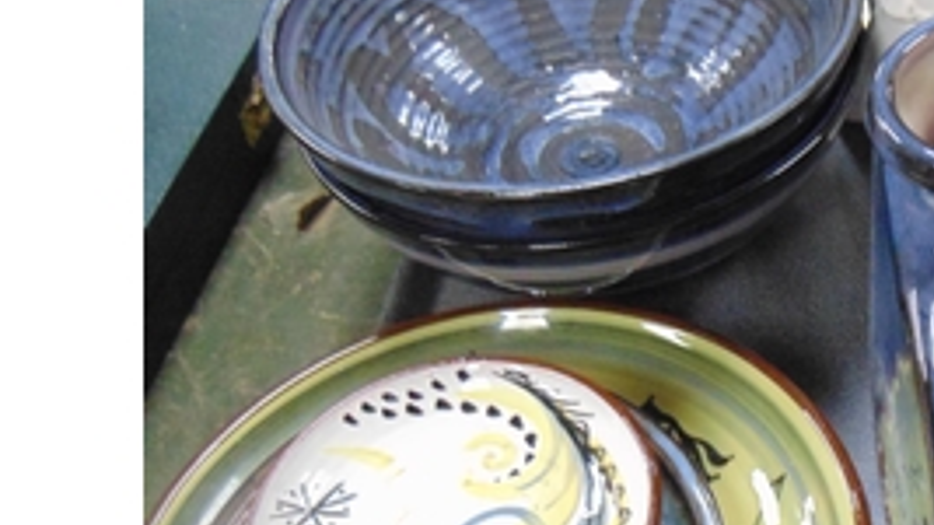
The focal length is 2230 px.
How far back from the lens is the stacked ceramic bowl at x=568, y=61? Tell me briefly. The range from the camera to the stacked ceramic bowl at x=568, y=61 is 887 millimetres.
